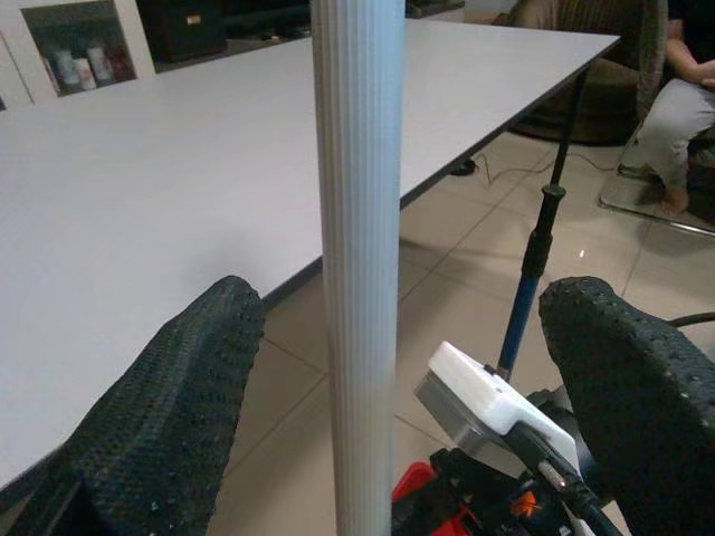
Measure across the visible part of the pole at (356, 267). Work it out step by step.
Physical size ≈ 1.6 cm
Endpoints: (323, 267), (398, 267)
Apparent size = 398 − 323 = 75 px
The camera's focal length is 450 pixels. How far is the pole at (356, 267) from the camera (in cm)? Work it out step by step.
Distance from the camera = focal length × physical size ÷ apparent size = 450 × 1.6 ÷ 75 = 9.6 cm
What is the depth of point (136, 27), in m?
1.226
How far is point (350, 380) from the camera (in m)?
0.108
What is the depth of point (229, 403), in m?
0.077
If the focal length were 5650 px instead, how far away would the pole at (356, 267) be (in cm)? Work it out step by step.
Distance from the camera = focal length × physical size ÷ apparent size = 5650 × 1.6 ÷ 75 = 120.5 cm
